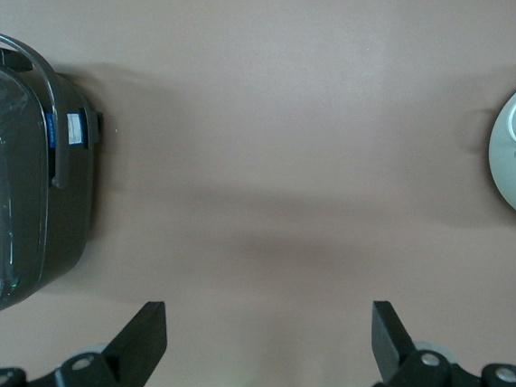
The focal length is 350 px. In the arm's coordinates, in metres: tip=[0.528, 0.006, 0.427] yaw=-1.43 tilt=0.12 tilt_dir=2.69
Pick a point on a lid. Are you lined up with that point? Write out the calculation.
Lid: pixel (23, 127)
Where the gripper would land: (303, 164)
Offset right in the picture ≈ -0.345 m
Offset up in the picture ≈ 0.078 m
Picture right, in the arm's axes = (cos(yaw), sin(yaw)) = (cos(-1.43), sin(-1.43)) = (0.140, -0.990)
Picture up, in the arm's axes = (-sin(yaw), cos(yaw)) = (0.990, 0.140)
Move = offset right * picture right + offset up * picture up = -0.345 * (0.140, -0.990) + 0.078 * (0.990, 0.140) = (0.029, 0.352) m
New position = tip + move = (0.528, 0.006) + (0.029, 0.352) = (0.557, 0.358) m
Length of the move = sqrt(0.029^2 + 0.352^2) = 0.353 m
Lined up (within 0.02 m)? 0.353 >= 0.02, so no
